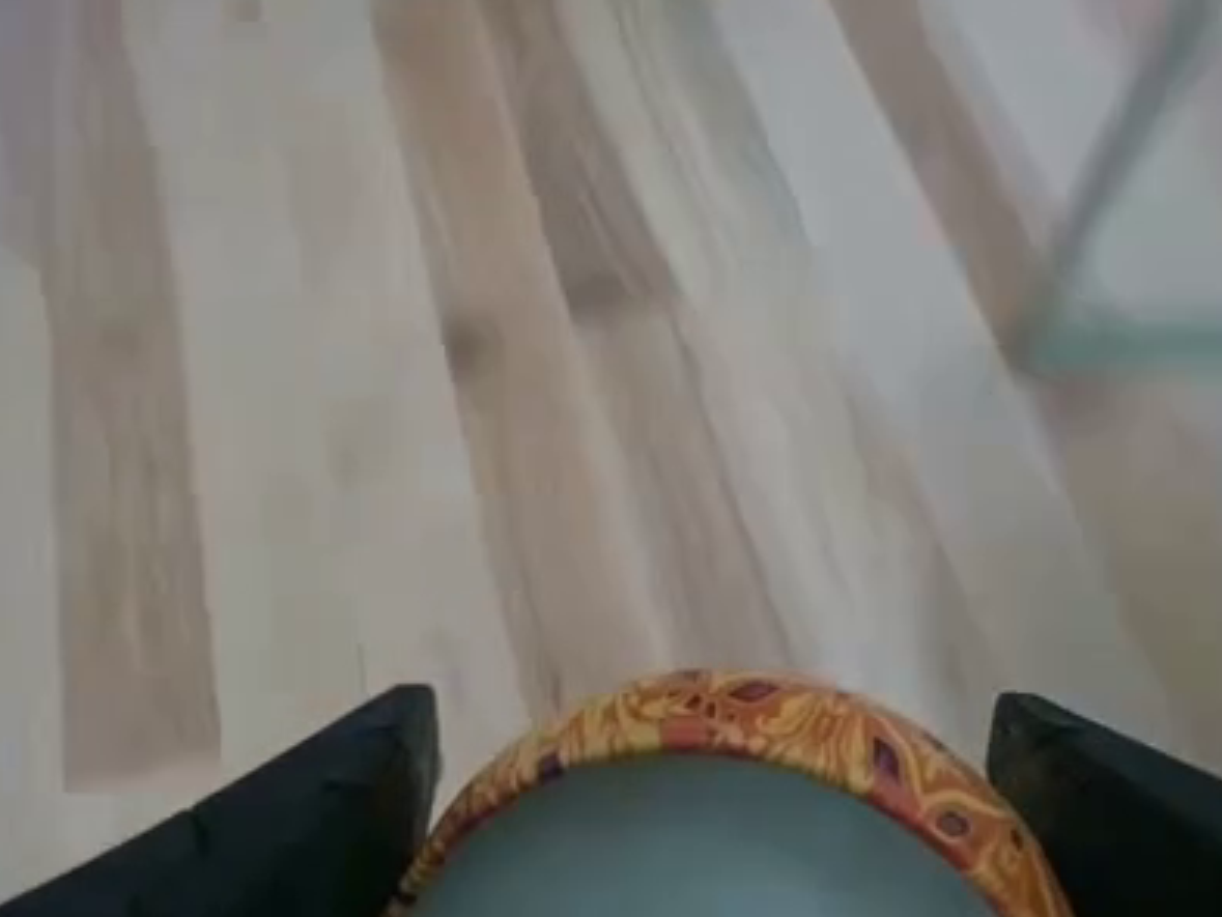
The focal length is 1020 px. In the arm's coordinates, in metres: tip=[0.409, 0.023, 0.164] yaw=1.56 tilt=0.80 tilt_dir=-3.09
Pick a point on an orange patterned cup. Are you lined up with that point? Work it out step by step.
Orange patterned cup: pixel (732, 899)
Where the gripper would land if lowered vertically: (715, 731)
Gap right in the picture ≈ 0.000 m
Gap up in the picture ≈ -0.020 m
Picture right, in the arm's axes = (cos(yaw), sin(yaw)) = (cos(1.56), sin(1.56)) = (0.011, 1.000)
Picture up, in the arm's axes = (-sin(yaw), cos(yaw)) = (-1.000, 0.011)
Move = gap right × picture right + gap up × picture up = 0.000 × (0.011, 1.000) + (-0.020) × (-1.000, 0.011) = (0.020, 0.000) m
Goal = tip + move = (0.409, 0.023) + (0.020, 0.000) = (0.429, 0.023) m
Distance to move = √(0.020² + 0.000²) = 0.02000 m
Lined up (within 0.02 m)? 0.02000 ≥ 0.02, so no
